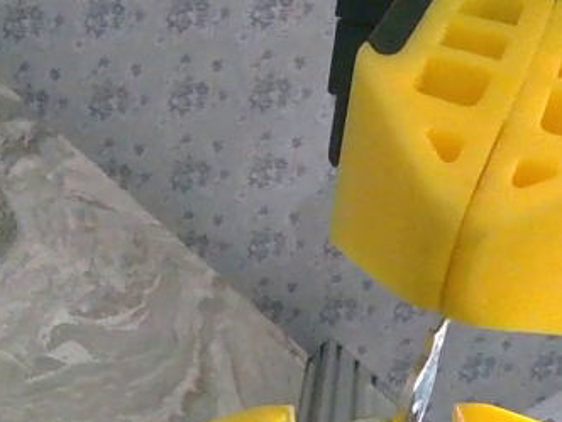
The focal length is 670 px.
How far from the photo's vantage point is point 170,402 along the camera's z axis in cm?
53.2

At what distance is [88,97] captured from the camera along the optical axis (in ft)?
2.423

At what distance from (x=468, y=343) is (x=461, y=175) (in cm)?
74.3

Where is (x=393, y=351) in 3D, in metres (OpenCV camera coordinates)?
(0.136, 0.169, 0.797)

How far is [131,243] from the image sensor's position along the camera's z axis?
0.641 meters

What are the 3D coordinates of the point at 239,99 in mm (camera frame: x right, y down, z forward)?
(-43, -119, 716)

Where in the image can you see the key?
(424, 366)

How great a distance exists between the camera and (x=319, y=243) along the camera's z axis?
29.99 inches

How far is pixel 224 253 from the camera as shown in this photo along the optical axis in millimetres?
781

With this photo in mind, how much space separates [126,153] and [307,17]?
250mm

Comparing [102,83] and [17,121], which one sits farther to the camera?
[102,83]

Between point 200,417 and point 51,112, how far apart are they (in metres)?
0.387

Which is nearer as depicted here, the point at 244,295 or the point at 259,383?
the point at 259,383

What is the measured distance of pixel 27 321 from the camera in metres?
0.488

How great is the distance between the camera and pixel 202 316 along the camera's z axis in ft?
2.107

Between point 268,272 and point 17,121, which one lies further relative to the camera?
point 268,272

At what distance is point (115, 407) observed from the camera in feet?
1.604
